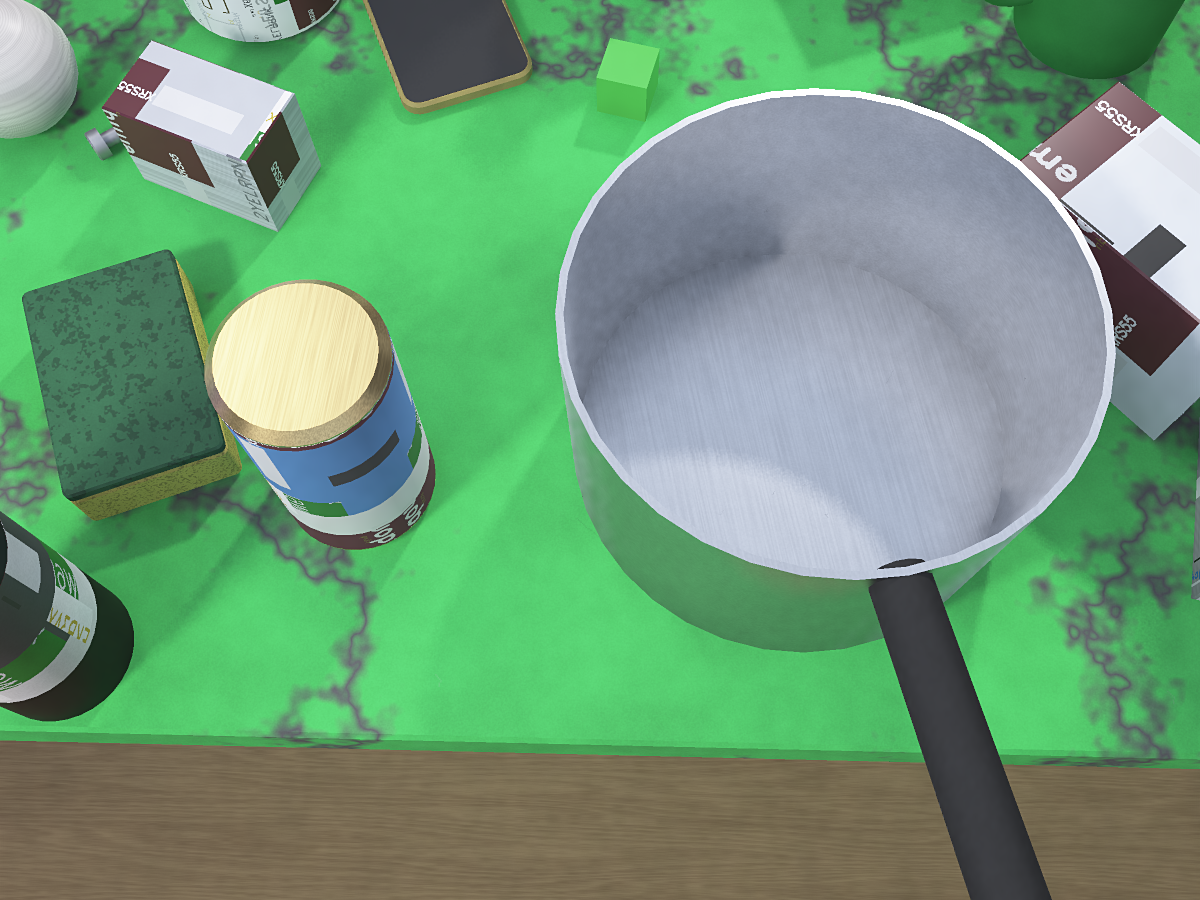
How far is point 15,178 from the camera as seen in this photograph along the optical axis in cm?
59.6

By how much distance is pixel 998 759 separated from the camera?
36.4cm

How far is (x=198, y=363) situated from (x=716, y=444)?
229 mm

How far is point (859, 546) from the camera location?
514mm

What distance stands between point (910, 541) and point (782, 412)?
0.261ft

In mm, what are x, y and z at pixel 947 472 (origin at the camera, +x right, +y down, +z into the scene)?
(152, 10, 526)

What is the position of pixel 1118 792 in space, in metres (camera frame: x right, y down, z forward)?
(0.488, 0.322, 1.129)

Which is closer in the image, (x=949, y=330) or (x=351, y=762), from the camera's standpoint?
(x=949, y=330)

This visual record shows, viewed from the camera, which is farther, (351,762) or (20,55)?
(351,762)

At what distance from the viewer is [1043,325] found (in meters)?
0.481

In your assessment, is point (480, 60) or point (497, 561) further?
point (480, 60)

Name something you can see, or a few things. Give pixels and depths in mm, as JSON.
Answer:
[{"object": "sponge", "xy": [127, 385], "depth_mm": 516}, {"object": "pot", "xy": [836, 395], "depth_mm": 541}]

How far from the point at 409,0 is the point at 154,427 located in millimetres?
270

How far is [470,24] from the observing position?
0.621 m

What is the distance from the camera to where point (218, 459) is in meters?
0.513

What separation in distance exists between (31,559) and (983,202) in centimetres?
38.3

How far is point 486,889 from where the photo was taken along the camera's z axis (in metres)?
1.101

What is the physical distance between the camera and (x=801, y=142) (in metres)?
0.496
